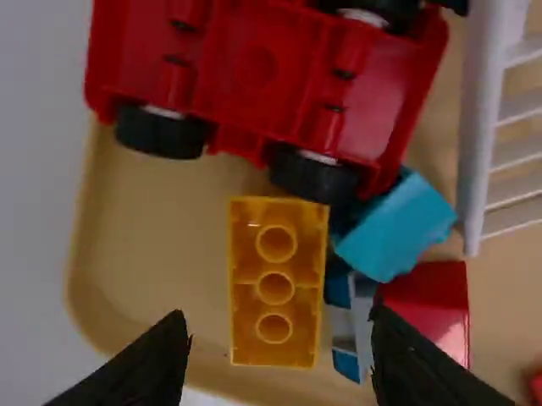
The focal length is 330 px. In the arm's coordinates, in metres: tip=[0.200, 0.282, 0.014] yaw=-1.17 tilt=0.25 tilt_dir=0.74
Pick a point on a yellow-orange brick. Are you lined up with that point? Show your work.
Yellow-orange brick: at (275, 282)
Where the gripper would land: (284, 293)
Offset right in the image: about -0.004 m
Offset up in the image: about 0.003 m
Image right, in the arm's axes = (cos(yaw), sin(yaw)) = (cos(-1.17), sin(-1.17)) = (0.390, -0.921)
Image up, in the arm's axes = (-sin(yaw), cos(yaw)) = (0.921, 0.390)
Move = offset right * image right + offset up * image up = -0.004 * (0.390, -0.921) + 0.003 * (0.921, 0.390) = (0.001, 0.005) m
New position = tip + move = (0.200, 0.282) + (0.001, 0.005) = (0.201, 0.287) m
Distance to move = sqrt(0.001^2 + 0.005^2) = 0.005 m
Lined up (within 0.02 m)? 0.005 < 0.02, so yes
